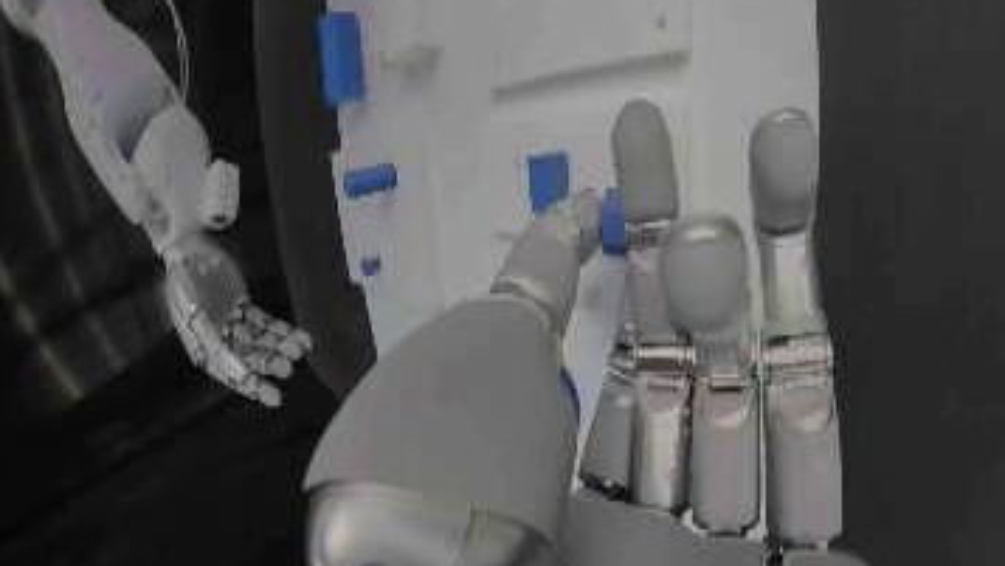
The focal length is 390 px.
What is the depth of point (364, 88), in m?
0.292
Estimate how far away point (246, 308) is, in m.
0.336
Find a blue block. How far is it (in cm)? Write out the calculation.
Pixel: (339, 35)
Opposite edges: (339, 12), (344, 102)
Span in the image = √((344 − 339)² + (102 − 12)²) = 90 px
Physical span ≈ 6.2 cm
Depth = focal length × physical span / span in the image = 390 × 6.2 / 90 = 26.9 cm
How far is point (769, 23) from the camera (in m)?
0.123
